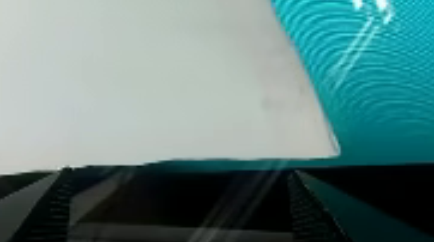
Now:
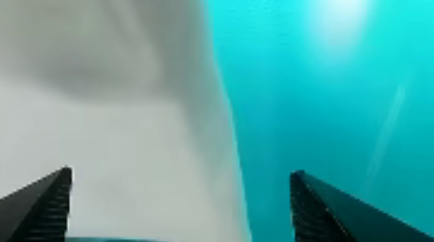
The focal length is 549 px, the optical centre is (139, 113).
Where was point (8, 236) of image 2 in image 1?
on the gripper
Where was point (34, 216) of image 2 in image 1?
on the gripper
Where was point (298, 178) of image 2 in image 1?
on the gripper
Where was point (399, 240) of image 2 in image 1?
on the gripper
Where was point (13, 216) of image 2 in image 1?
on the gripper
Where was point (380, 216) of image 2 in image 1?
on the gripper
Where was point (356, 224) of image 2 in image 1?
on the gripper
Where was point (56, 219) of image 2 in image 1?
on the gripper
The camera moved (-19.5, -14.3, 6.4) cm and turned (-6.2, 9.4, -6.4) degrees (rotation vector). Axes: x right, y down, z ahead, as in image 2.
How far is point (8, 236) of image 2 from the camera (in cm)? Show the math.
Same point in image 1: it moves with the camera, so can't triangulate
Depth by eye ≈ 11.9 cm
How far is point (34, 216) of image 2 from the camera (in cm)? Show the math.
Same point in image 1: it moves with the camera, so can't triangulate
Depth by eye ≈ 13.4 cm
